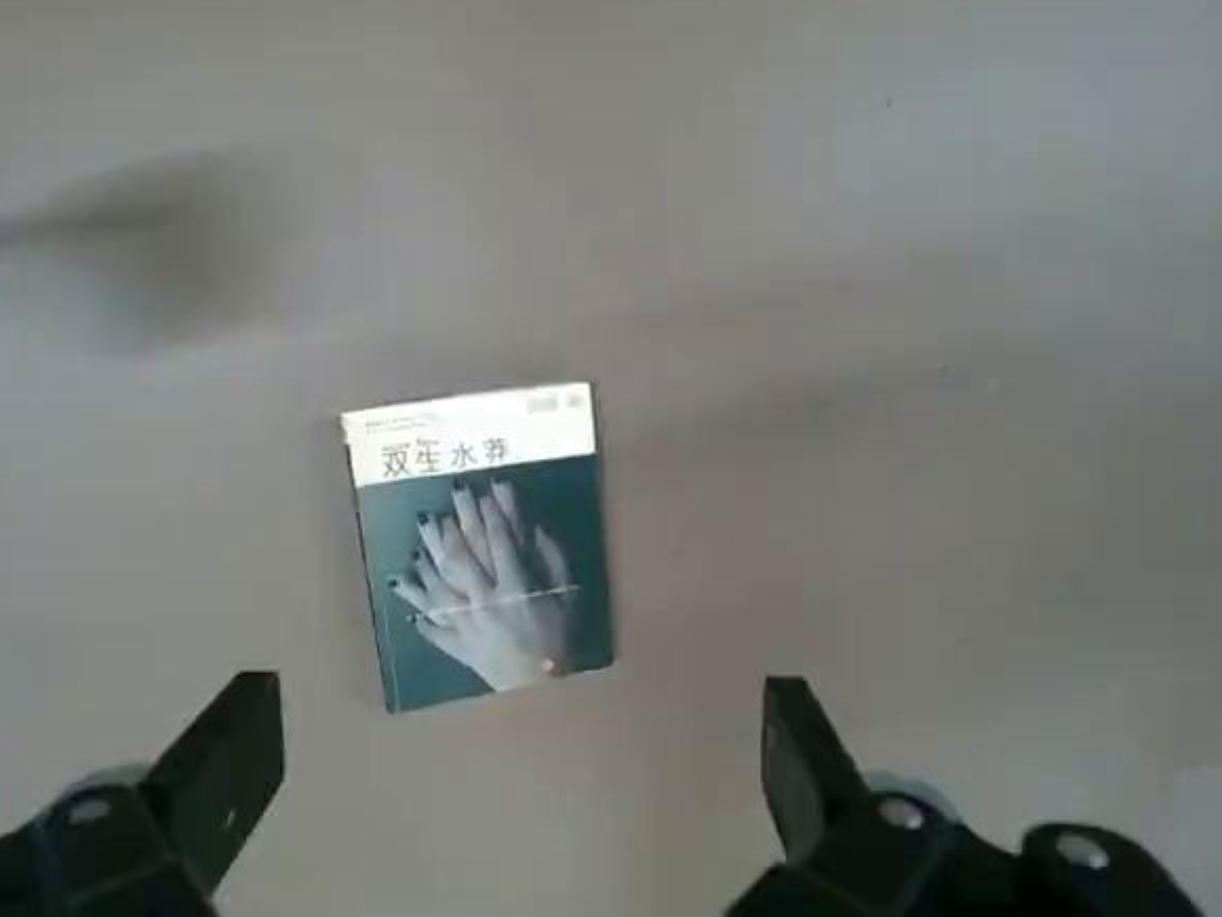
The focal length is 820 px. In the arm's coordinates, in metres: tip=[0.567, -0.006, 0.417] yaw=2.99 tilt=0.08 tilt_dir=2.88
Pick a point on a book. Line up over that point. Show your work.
Book: pixel (479, 511)
Spot straight below the gripper: (518, 418)
Offset right in the picture ≈ -0.028 m
Offset up in the picture ≈ -0.063 m
Picture right, in the arm's axes = (cos(yaw), sin(yaw)) = (cos(2.99), sin(2.99)) = (-0.989, 0.151)
Picture up, in the arm's axes = (-sin(yaw), cos(yaw)) = (-0.151, -0.989)
Move = offset right × picture right + offset up × picture up = -0.028 × (-0.989, 0.151) + (-0.063) × (-0.151, -0.989) = (0.037, 0.058) m
New position = tip + move = (0.567, -0.006) + (0.037, 0.058) = (0.604, 0.052) m
Length of the move = √(0.037² + 0.058²) = 0.069 m
Lined up before moving (within 0.02 m)? 0.069 ≥ 0.02, so no
